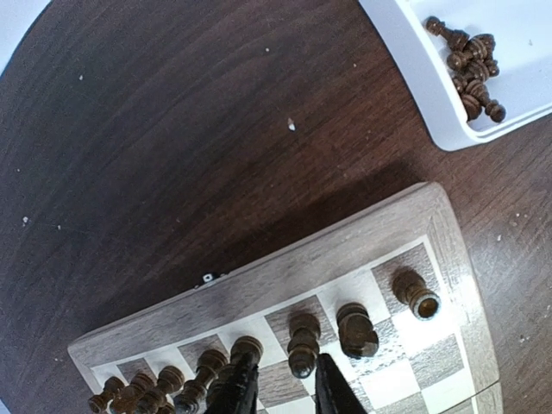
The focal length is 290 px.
The camera is separated from the surface at (180, 68) by seven inches.
The camera is separated from the surface at (72, 210) by seven inches.
The camera is separated from the surface at (131, 375) by six inches.
The camera is separated from the surface at (372, 147) by six inches.
